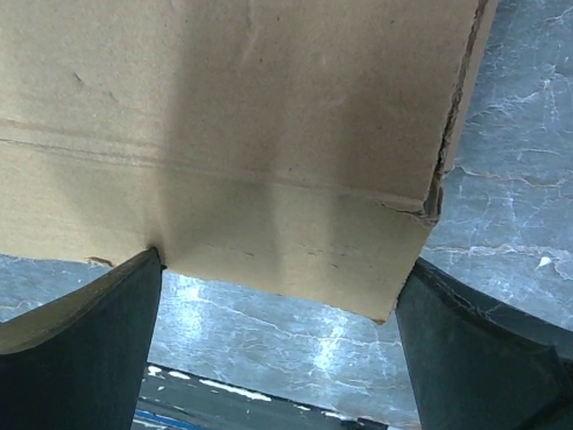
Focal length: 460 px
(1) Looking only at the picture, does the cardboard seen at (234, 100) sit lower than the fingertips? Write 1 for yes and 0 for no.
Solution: 0.
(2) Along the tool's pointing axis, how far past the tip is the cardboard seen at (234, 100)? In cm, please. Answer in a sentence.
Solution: The approach-axis offset between the TCP and the cardboard seen at (234, 100) is 0.6 cm.
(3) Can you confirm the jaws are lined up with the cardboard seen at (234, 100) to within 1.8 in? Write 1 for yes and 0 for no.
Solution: 0
